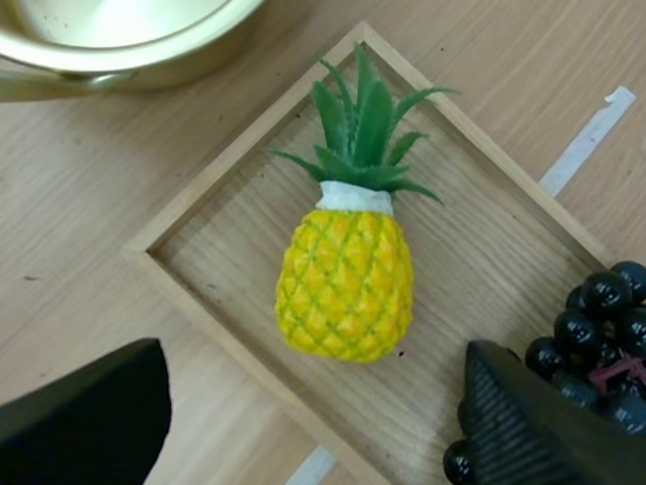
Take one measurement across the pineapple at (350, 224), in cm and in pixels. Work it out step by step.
True span ≈ 12.2 cm
Edge pixels: (339, 358), (366, 55)
Apparent span = √((366 - 339)² + (358 - 55)²) = 304 px
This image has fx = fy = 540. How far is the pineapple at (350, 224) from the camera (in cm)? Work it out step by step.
Depth = focal length × true span / apparent span = 540 × 12.2 / 304 = 21.7 cm
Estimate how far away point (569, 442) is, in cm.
7.1
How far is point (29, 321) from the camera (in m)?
0.247
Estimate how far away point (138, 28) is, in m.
0.271
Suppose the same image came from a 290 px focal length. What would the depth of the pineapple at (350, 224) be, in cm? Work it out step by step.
Depth = focal length × true span / apparent span = 290 × 12.2 / 304 = 11.6 cm
